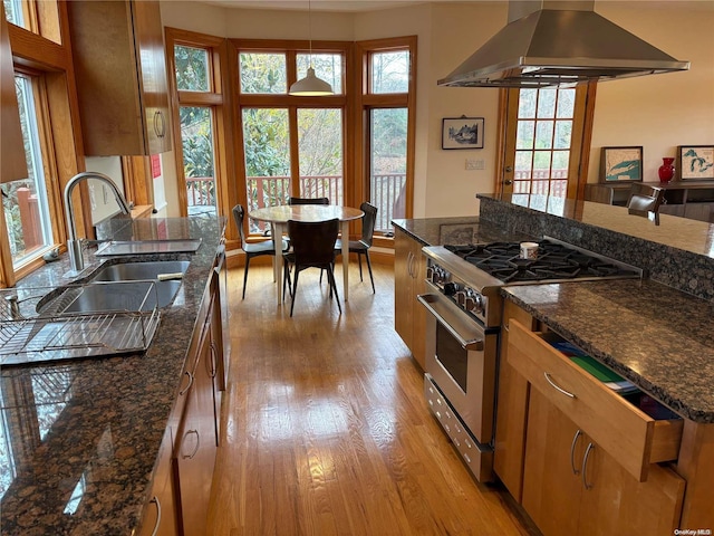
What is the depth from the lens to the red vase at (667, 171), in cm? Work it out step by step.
Edges: (665, 157), (665, 183)
Actual span parallel to the image plane ~ 27.8 cm
Apparent span = 183 - 157 = 26 px
Focal length ~ 520 px
Distance = focal length * actual span / apparent span = 520 * 27.8 / 26 = 556.0 cm
